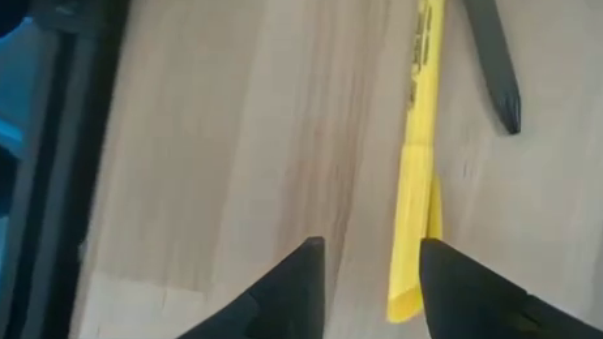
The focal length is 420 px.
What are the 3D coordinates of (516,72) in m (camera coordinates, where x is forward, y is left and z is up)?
(0.153, -0.080, 0.036)

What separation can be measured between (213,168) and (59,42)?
0.234ft

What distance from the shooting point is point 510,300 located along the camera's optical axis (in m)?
0.066

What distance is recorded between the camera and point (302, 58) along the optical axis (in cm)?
15.9

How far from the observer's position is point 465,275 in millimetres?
76

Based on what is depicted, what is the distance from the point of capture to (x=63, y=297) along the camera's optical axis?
6.29 inches

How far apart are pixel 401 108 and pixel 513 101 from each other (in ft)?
0.134

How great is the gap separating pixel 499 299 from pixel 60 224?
5.91 inches

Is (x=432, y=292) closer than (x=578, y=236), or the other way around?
(x=432, y=292)

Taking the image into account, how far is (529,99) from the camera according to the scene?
15.3 centimetres

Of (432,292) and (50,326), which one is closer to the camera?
(432,292)

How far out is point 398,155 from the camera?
155 millimetres

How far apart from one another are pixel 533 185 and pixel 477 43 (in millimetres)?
56

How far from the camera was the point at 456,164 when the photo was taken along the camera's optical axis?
0.154m

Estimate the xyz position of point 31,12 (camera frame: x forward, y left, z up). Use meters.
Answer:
(0.160, 0.097, 0.057)

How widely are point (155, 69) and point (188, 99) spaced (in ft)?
0.055

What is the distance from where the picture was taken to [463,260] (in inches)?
3.29

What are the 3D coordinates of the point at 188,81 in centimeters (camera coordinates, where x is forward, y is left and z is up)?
(16.2, 4.2, 3.3)

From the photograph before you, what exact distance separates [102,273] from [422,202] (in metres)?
0.121

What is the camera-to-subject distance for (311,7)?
0.522 ft
